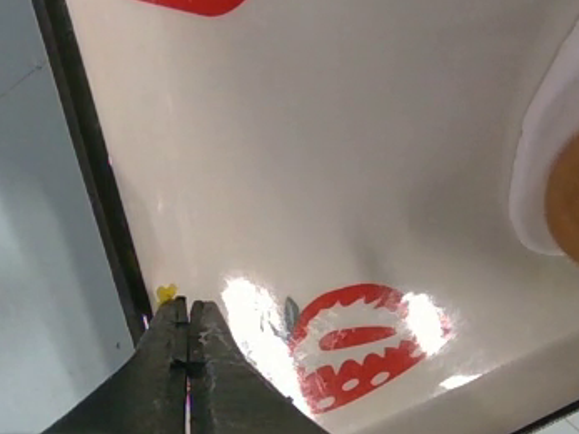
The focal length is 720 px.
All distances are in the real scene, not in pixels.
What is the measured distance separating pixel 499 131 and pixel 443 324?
0.212 feet

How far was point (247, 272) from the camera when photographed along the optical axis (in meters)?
0.182

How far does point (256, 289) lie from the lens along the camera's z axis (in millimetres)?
186

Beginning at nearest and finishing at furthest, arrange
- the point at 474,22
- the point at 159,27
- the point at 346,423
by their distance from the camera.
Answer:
1. the point at 159,27
2. the point at 474,22
3. the point at 346,423

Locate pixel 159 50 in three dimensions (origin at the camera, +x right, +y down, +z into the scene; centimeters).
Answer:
(-2.6, -3.3, 14.2)

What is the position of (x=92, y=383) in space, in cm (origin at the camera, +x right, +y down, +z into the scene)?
(-5.1, 4.3, 17.9)

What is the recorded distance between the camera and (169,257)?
16.7 cm

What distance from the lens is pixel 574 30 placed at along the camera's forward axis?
0.626 ft

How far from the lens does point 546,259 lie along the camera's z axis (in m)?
0.235

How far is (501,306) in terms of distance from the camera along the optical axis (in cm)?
23.8

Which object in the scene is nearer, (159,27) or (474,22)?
(159,27)

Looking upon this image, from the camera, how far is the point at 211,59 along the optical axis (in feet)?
0.486

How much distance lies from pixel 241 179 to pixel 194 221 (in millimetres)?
15

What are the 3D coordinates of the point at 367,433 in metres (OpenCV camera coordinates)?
(0.025, 0.070, 0.237)

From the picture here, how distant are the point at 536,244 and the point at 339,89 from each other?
0.093m

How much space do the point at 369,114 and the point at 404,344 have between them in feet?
0.270

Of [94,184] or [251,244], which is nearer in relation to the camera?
[94,184]

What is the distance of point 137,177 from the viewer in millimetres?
153

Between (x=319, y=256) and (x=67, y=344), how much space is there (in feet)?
0.225

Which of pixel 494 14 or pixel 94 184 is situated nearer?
pixel 94 184

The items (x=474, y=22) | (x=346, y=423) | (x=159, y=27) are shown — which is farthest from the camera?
(x=346, y=423)

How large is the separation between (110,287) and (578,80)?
0.433ft

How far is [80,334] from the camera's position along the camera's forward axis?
170 millimetres
